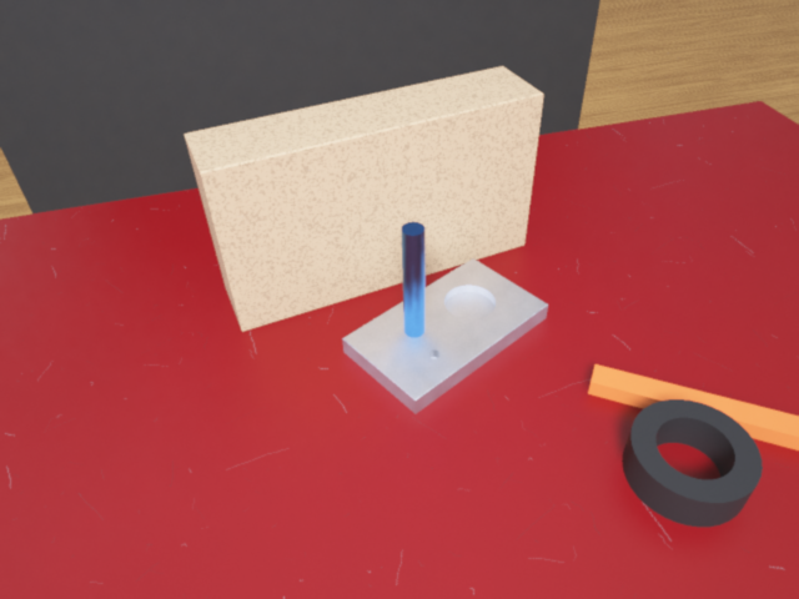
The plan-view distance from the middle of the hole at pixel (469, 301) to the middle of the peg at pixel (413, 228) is 4 cm.
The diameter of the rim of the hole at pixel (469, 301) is 3 cm.
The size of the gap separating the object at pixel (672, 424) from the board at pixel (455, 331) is 8 cm.
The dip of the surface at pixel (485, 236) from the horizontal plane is 90 deg.
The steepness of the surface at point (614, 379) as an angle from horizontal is 0 deg.
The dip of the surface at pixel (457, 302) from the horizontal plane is 1 deg.
